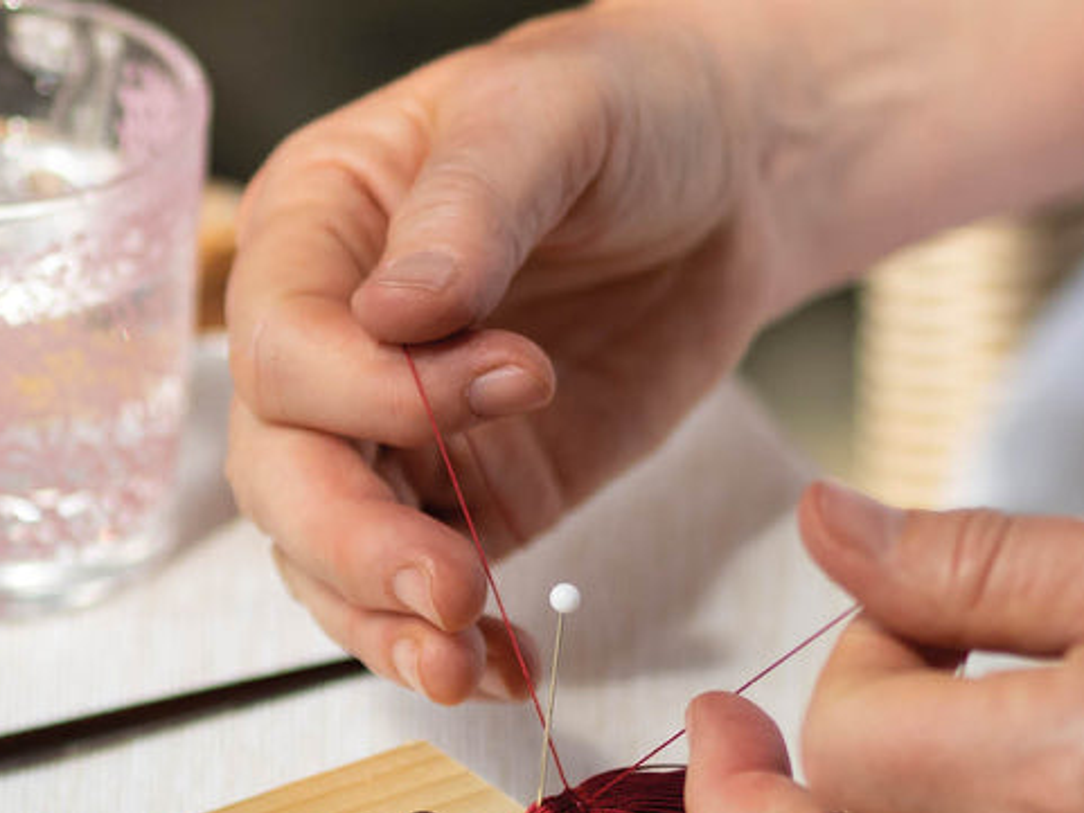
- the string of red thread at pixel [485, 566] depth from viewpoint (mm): 583
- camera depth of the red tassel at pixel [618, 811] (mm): 548
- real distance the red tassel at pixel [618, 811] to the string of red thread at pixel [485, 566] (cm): 6
